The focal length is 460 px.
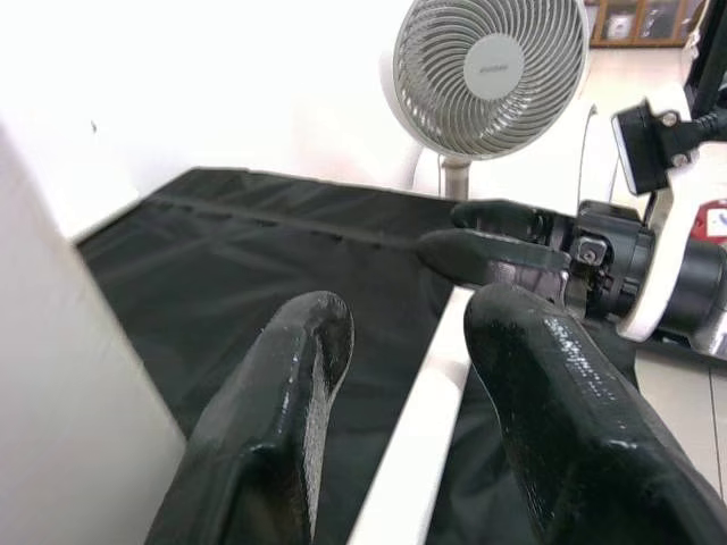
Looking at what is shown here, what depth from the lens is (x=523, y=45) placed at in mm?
552

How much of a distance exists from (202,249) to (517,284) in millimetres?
349

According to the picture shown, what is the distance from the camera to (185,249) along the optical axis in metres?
0.47

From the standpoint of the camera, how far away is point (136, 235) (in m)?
0.50

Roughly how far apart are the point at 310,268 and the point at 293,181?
18.6cm

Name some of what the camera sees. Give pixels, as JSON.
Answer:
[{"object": "fan", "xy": [491, 80]}]

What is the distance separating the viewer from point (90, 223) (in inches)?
20.70

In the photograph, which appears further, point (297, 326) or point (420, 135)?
point (420, 135)

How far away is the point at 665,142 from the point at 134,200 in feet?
1.83

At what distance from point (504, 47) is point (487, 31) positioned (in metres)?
0.03

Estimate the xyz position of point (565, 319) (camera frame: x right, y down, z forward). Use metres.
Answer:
(0.032, 0.007, 0.074)

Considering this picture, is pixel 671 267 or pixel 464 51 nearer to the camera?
pixel 671 267

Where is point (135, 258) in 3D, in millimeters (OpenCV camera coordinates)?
(-235, -17, 464)

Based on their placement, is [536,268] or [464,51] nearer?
[536,268]

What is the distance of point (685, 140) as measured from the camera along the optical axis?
181 millimetres

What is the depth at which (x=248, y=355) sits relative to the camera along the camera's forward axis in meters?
0.07

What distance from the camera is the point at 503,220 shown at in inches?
9.59

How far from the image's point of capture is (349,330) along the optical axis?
0.10m
